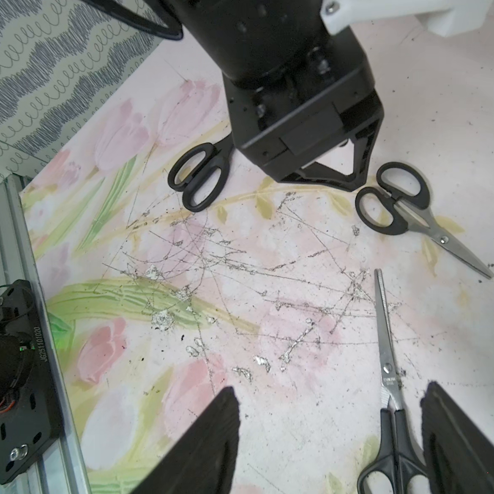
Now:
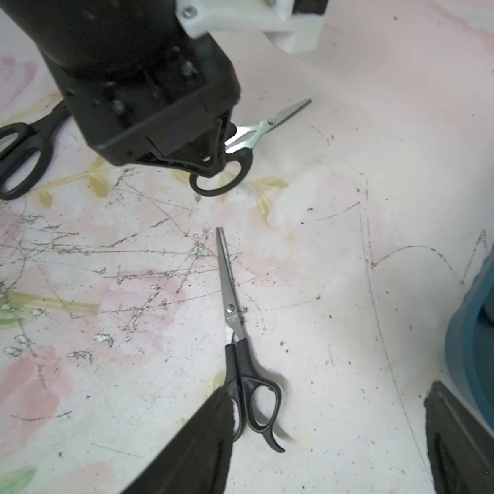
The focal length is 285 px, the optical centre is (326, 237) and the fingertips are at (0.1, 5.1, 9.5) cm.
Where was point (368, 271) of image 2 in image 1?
out of view
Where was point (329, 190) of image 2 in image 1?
out of view
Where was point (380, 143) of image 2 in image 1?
out of view
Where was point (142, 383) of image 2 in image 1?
[293, 420]
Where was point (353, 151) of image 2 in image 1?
out of view
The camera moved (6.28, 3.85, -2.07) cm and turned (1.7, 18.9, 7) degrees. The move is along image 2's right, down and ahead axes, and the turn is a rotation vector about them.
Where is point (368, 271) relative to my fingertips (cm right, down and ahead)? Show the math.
In image 1: out of view, so can't triangulate
Depth by eye ≈ 23.3 cm
Right of the camera ≈ 3.4 cm
Down from the camera ≈ 2.6 cm
Offset = (right, down, depth) - fingertips = (3.4, 2.6, 23.3) - (0.1, 5.1, 9.5) = (3.3, -2.5, 13.8) cm
Between the fingers? no
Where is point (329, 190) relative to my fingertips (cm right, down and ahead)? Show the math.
In image 1: out of view, so can't triangulate
Depth by eye ≈ 25.7 cm
Right of the camera ≈ 0.2 cm
Down from the camera ≈ -4.0 cm
Offset = (right, down, depth) - fingertips = (0.2, -4.0, 25.7) - (0.1, 5.1, 9.5) = (0.1, -9.1, 16.2) cm
Between the fingers? no
